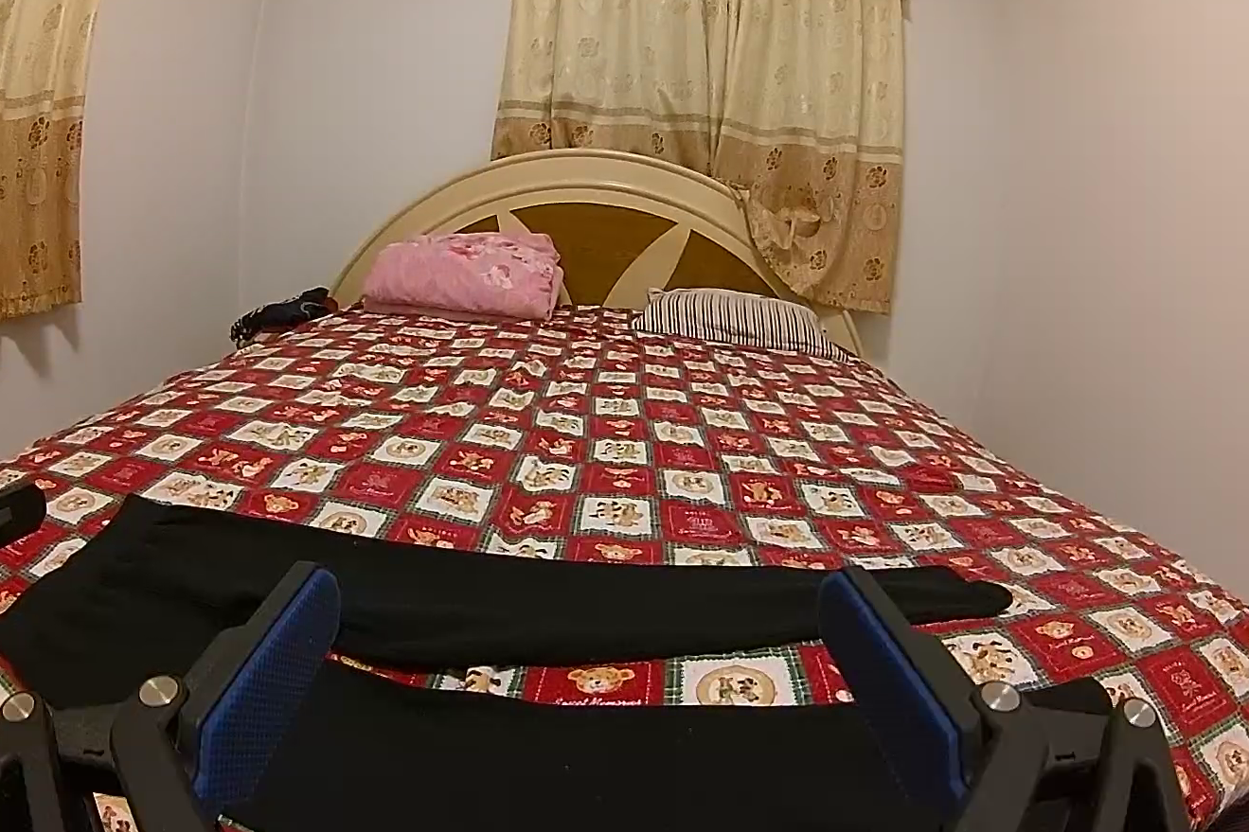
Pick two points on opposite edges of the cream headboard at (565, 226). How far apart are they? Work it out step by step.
True size ≈ 49.4 cm
Opposite edges: (565, 289), (567, 149)
Size in the image = √((567 − 565)² + (289 − 149)²) = 140 px
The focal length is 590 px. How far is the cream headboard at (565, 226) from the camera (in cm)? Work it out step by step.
Depth = focal length × true size ÷ size in the image = 590 × 49.4 ÷ 140 = 208.2 cm
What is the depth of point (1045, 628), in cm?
33.2
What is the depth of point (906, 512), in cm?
62.7
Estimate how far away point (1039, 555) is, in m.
0.476
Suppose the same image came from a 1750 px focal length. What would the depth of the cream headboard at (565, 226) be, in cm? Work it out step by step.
Depth = focal length × true size ÷ size in the image = 1750 × 49.4 ÷ 140 = 617.5 cm
